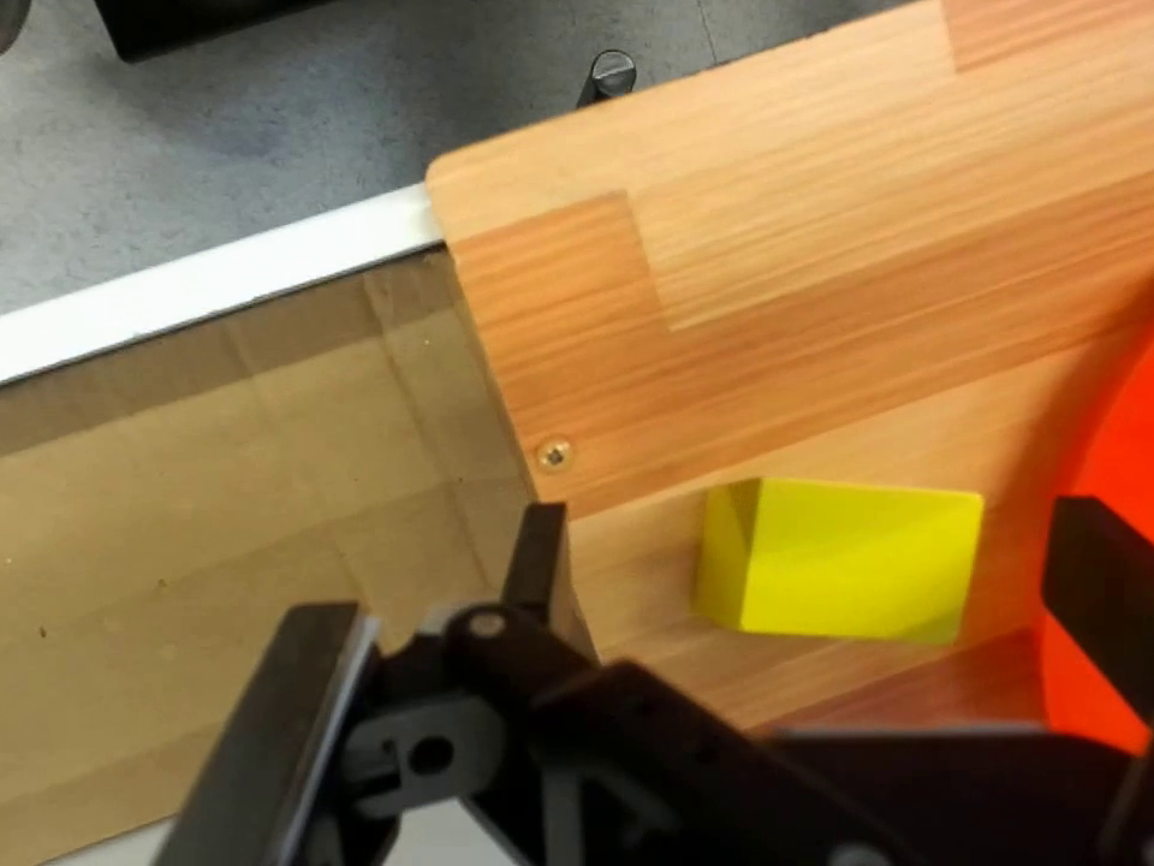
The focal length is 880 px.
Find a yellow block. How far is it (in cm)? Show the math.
Pixel: (836, 561)
Endpoints: (702, 550), (971, 570)
Size in the image = √((971 − 702)² + (570 − 550)²) = 270 px
Physical size ≈ 5.5 cm
Distance = focal length × physical size ÷ size in the image = 880 × 5.5 ÷ 270 = 17.9 cm
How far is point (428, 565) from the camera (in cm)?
27.7
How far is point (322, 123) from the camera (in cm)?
67.7
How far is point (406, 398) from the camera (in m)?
0.259
